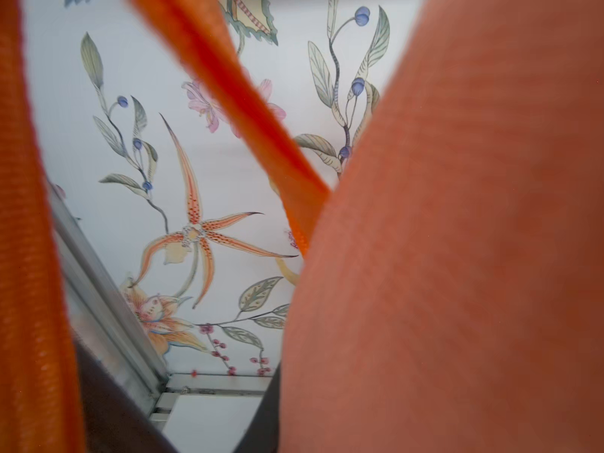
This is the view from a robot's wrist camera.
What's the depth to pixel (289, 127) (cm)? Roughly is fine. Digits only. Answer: 25
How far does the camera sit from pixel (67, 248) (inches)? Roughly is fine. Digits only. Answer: 13
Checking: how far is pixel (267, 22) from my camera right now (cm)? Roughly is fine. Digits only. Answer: 21
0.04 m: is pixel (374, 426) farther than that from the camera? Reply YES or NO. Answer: YES.
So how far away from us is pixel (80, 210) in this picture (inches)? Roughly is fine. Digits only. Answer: 12
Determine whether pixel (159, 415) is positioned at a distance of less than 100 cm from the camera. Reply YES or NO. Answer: YES.
